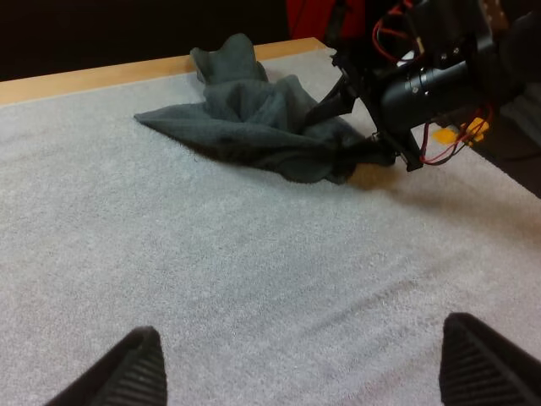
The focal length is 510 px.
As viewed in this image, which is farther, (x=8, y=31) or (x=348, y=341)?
(x=8, y=31)

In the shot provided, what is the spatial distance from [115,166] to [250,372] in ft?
0.747

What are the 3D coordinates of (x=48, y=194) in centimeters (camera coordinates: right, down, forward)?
(-19.0, -1.4, 42.1)

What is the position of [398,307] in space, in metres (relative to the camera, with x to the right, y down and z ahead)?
(0.094, 0.078, 0.421)

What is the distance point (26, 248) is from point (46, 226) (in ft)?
0.080

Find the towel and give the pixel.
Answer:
(254, 118)

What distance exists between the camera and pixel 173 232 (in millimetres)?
422

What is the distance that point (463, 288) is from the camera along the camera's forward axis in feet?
1.504

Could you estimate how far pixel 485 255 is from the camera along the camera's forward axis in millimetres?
497

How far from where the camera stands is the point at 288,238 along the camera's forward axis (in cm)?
44.8

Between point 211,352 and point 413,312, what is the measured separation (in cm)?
17.0

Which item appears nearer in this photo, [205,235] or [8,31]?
[205,235]

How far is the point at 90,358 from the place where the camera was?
0.332 m

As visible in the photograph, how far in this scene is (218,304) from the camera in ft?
1.252

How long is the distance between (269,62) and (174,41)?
13.4cm

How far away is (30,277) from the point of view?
0.363 metres

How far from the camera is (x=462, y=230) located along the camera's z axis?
52.0 centimetres

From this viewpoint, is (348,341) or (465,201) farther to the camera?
(465,201)
